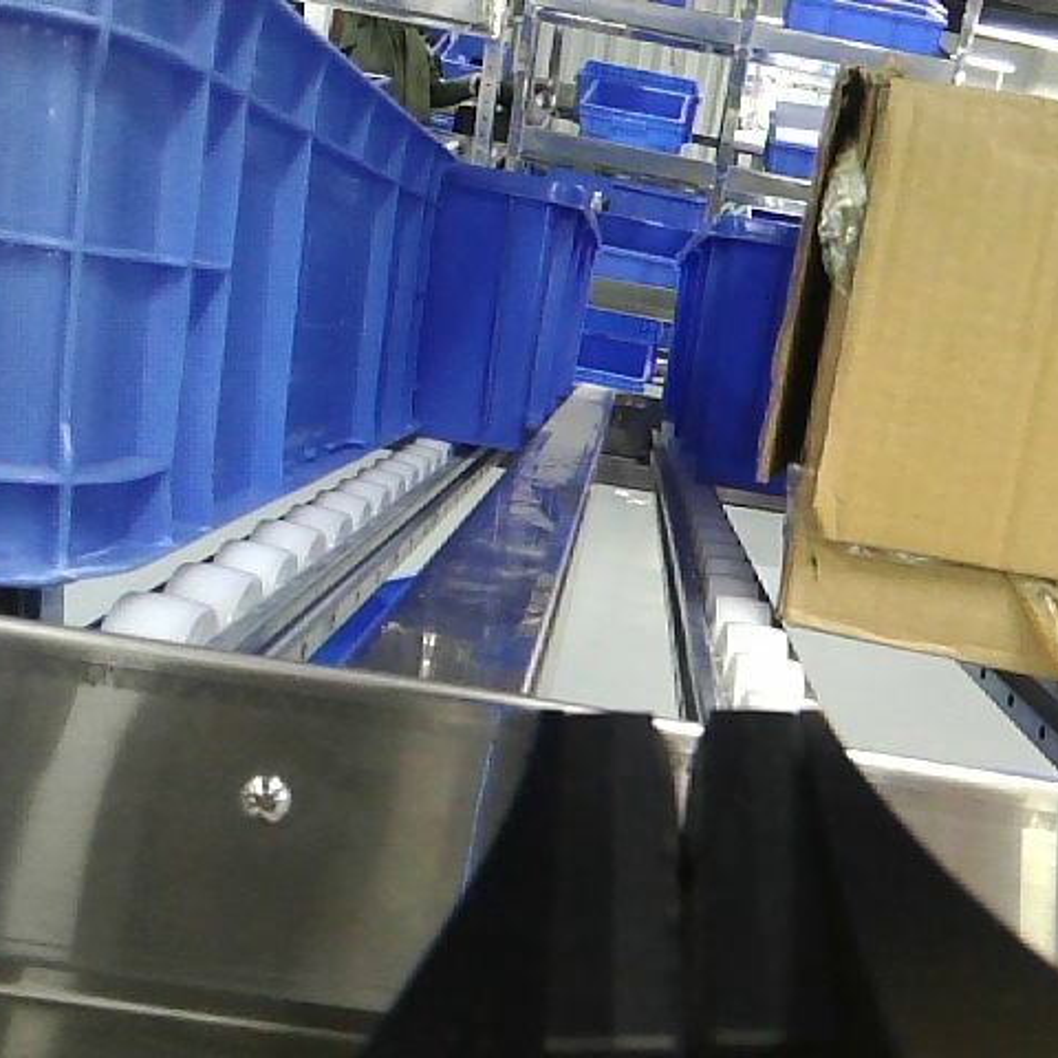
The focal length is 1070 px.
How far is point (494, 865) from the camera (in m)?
0.087
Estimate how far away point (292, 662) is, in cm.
20.0
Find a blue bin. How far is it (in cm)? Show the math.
Location: (516, 236)
Edge pixels: (490, 443), (522, 172)
Size in the image = sqrt((522 - 490)^2 + (443 - 172)^2) = 273 px
True size: about 17.5 cm
Distance = focal length * true size / size in the image = 1070 * 17.5 / 273 = 68.6 cm
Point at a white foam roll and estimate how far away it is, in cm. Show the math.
Location: (148, 616)
Edge pixels: (113, 610), (217, 625)
Size in the image = sqrt((217 - 113)^2 + (625 - 610)^2) = 105 px
True size: about 2.7 cm
Distance = focal length * true size / size in the image = 1070 * 2.7 / 105 = 27.5 cm
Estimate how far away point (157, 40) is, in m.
0.262
